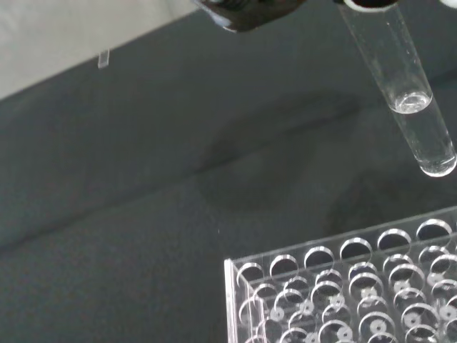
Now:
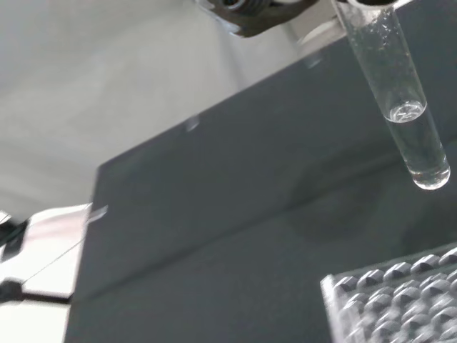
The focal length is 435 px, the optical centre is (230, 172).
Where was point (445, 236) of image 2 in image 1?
[382, 215]
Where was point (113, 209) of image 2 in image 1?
out of view
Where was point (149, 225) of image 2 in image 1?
[34, 187]
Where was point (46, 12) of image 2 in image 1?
out of view
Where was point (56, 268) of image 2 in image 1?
out of view
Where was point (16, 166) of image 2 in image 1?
out of view
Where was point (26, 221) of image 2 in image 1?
out of view
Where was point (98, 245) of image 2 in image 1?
out of view
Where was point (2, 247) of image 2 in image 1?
out of view
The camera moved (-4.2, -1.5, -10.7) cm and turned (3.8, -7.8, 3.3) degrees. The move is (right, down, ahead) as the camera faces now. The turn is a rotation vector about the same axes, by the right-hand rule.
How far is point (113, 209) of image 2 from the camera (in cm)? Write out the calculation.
Same point in image 1: out of view, so can't triangulate
Depth ≈ 78.8 cm
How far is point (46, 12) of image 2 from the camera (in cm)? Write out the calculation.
Same point in image 1: out of view, so can't triangulate
Depth ≈ 135.7 cm
